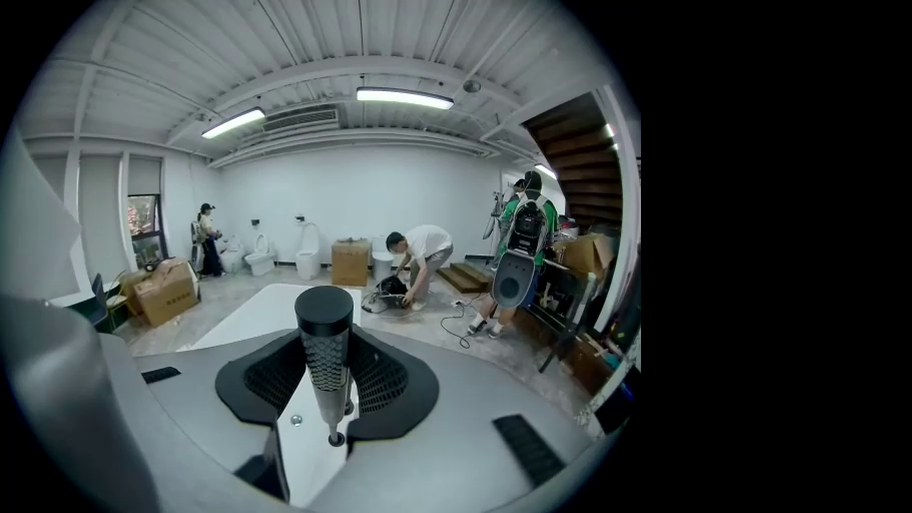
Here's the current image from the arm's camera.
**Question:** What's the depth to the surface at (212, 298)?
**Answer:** ~2.00 meters

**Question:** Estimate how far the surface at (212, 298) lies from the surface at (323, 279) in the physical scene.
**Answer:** ~1.90 meters

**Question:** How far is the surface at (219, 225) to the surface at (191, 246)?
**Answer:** ~0.93 meters

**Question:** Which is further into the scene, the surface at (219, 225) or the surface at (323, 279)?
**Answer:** the surface at (219, 225)

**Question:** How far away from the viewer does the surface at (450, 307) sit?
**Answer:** ~1.62 meters

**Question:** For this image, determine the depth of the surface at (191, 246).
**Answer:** ~2.71 meters

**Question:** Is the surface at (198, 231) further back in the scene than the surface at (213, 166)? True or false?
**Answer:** false

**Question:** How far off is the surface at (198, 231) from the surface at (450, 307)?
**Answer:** ~4.43 meters

